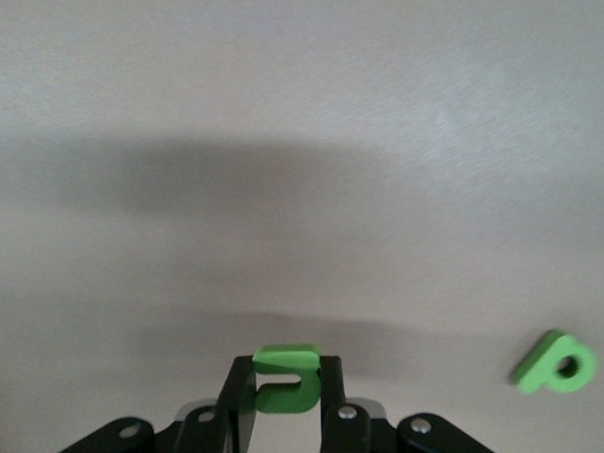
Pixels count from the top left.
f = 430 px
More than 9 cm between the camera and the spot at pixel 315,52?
Yes
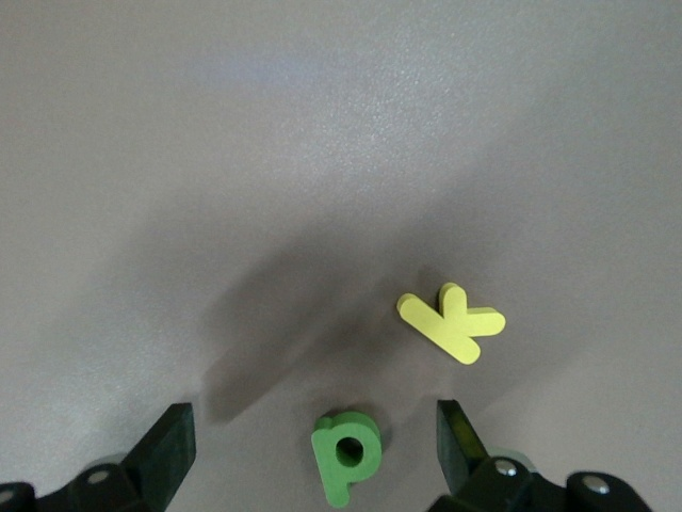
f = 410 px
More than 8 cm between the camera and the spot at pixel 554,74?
Yes
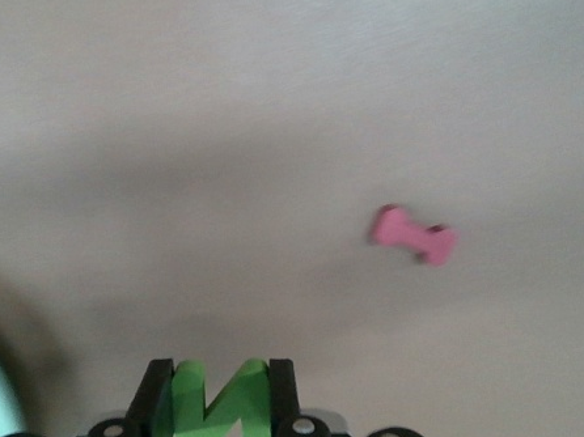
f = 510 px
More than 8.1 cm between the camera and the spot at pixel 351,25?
Yes
